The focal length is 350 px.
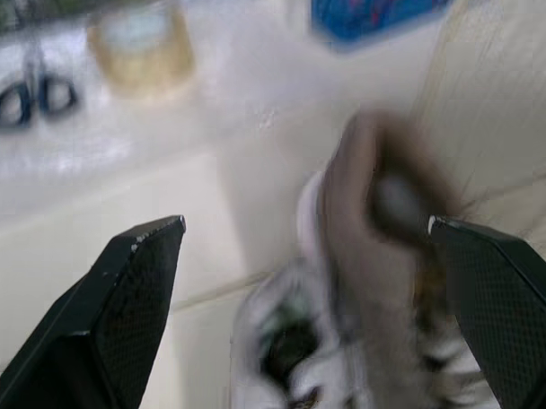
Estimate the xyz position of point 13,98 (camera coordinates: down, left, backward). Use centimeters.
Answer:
(-10.5, 25.7, -34.5)

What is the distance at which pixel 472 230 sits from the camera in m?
0.080

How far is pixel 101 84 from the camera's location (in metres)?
0.347

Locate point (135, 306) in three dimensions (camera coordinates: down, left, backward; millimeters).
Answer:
(20, 27, -69)

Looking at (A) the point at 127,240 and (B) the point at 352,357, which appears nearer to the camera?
(A) the point at 127,240

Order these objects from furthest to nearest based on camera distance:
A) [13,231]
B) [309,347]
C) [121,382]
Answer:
[13,231] → [309,347] → [121,382]

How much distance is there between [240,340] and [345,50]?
12.14 inches

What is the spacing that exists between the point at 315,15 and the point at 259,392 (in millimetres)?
370

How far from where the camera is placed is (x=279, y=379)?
0.474 ft

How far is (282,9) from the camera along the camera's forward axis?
1.312 ft

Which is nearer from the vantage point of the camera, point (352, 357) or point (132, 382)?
point (132, 382)

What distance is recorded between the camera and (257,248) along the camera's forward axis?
241 mm

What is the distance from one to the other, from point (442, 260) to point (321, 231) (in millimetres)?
86

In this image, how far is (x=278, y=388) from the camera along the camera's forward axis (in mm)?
142

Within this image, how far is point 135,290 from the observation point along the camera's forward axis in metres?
0.069

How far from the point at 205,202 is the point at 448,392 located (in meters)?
0.192

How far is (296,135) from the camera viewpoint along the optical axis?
0.948 feet

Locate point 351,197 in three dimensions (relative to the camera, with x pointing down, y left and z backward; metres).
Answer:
(-0.003, -0.035, -0.157)

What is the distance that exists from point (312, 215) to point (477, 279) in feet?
0.362

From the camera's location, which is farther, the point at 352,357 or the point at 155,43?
the point at 155,43

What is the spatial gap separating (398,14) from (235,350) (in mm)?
366

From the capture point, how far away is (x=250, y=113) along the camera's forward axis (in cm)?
31.0

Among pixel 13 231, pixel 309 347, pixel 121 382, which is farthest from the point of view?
pixel 13 231
